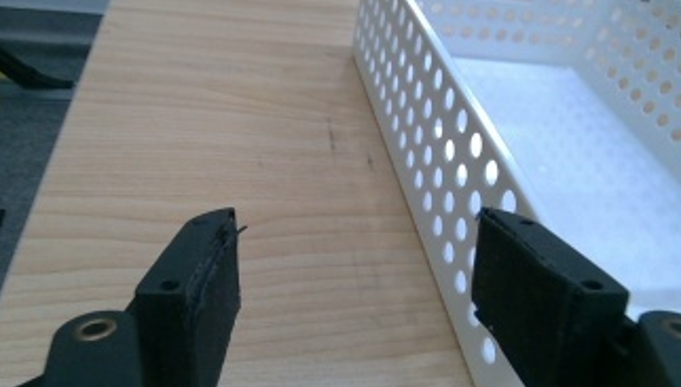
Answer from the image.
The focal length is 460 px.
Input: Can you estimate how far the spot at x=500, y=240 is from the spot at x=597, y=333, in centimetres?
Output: I get 2.6 centimetres.
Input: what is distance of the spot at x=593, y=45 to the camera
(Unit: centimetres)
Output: Depth: 38.3 centimetres.
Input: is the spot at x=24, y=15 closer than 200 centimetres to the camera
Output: Yes.
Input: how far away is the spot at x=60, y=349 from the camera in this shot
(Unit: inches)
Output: The camera is 2.3 inches from the spot at x=60, y=349.
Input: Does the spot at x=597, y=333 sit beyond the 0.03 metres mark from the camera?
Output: Yes.
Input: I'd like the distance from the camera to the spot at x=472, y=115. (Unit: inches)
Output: The depth is 7.1 inches.
